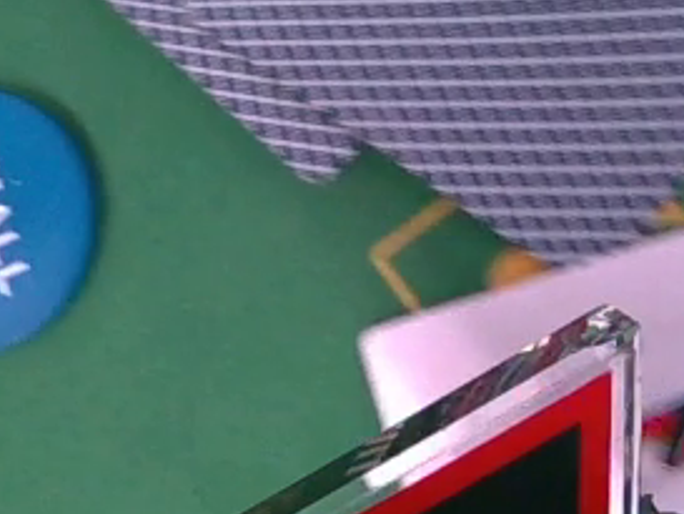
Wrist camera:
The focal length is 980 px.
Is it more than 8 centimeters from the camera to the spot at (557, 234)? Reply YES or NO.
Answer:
YES
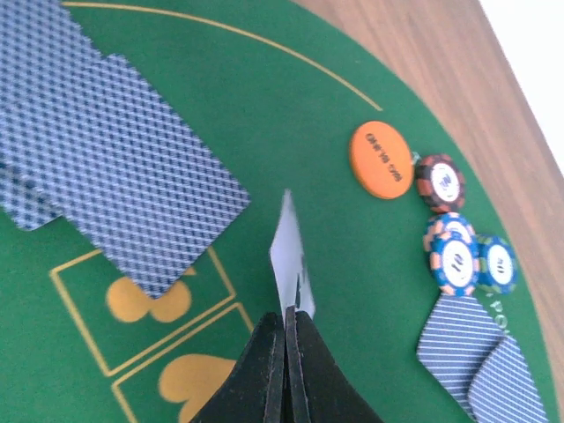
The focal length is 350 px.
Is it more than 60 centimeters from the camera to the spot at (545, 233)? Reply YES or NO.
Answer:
NO
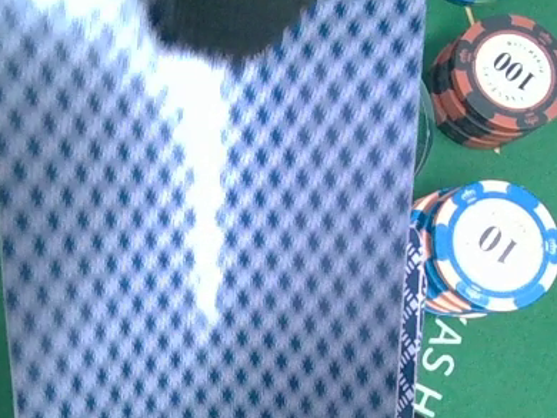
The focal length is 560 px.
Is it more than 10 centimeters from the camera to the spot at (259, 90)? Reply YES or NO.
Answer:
NO
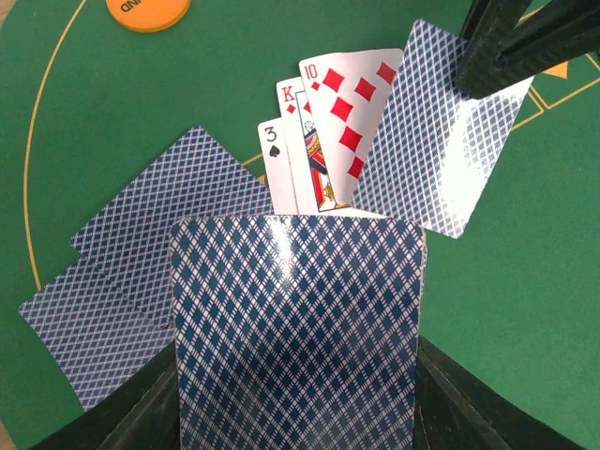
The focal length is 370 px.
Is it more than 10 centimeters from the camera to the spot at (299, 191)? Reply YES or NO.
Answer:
YES
